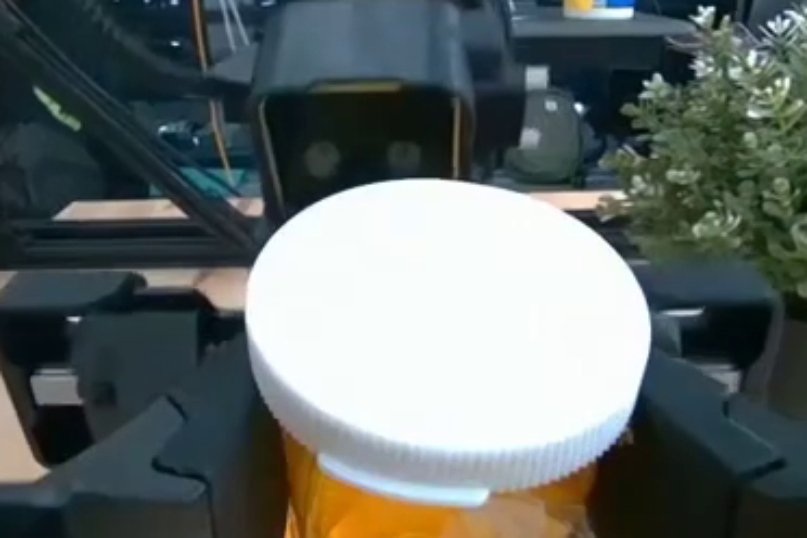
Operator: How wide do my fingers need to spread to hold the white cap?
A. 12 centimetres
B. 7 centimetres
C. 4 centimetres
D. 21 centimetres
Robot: C. 4 centimetres
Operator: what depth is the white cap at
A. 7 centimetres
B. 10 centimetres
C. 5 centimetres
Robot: A. 7 centimetres
